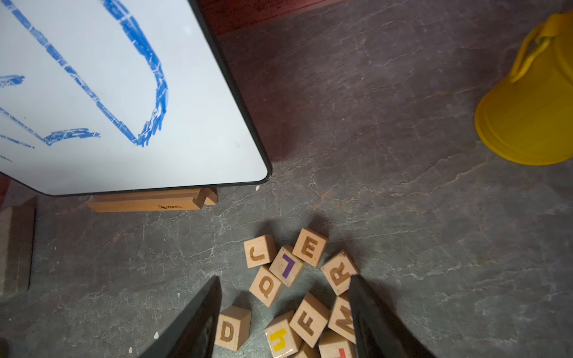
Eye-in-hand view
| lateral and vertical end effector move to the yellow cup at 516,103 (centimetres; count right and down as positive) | [20.2, -6.1] |
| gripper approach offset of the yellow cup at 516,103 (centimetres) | 12.2 |
